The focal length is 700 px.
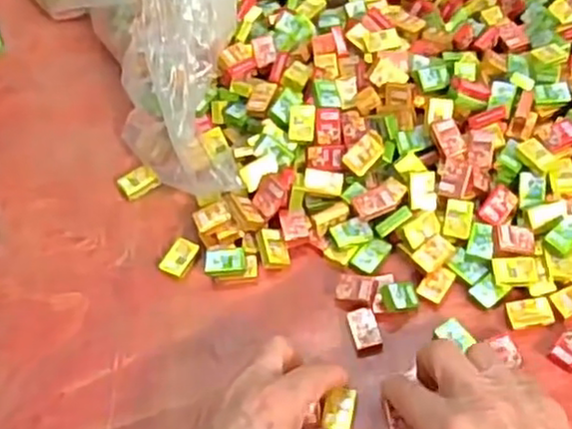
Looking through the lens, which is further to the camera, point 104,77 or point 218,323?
point 104,77

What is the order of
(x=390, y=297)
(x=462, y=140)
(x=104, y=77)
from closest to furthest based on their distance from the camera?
(x=390, y=297), (x=462, y=140), (x=104, y=77)

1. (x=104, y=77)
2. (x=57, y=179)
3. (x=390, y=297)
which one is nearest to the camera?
(x=390, y=297)

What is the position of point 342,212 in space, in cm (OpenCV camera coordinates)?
(3.7, -0.2, 45.8)

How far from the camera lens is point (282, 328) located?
1.446ft

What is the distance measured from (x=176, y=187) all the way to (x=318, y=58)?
0.468 ft

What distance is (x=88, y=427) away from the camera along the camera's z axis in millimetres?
415

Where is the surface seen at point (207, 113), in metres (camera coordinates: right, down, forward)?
(-0.058, -0.075, 0.519)

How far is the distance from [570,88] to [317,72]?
0.580ft

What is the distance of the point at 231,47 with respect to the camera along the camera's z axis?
1.712ft

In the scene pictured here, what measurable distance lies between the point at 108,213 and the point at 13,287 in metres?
0.080

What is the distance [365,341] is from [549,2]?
1.039 ft

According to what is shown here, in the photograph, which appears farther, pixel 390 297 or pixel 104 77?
pixel 104 77

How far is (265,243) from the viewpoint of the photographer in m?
0.456

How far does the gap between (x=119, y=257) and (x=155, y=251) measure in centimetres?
2.5

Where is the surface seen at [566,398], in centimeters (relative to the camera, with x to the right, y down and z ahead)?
(16.0, 10.5, 39.7)

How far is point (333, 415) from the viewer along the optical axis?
0.400 metres

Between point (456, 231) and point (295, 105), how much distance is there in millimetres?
141

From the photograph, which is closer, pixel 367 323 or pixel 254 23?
pixel 367 323

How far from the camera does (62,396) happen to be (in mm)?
427

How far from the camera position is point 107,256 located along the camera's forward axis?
479 millimetres

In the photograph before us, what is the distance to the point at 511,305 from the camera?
42.5 centimetres

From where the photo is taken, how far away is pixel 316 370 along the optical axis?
0.385m
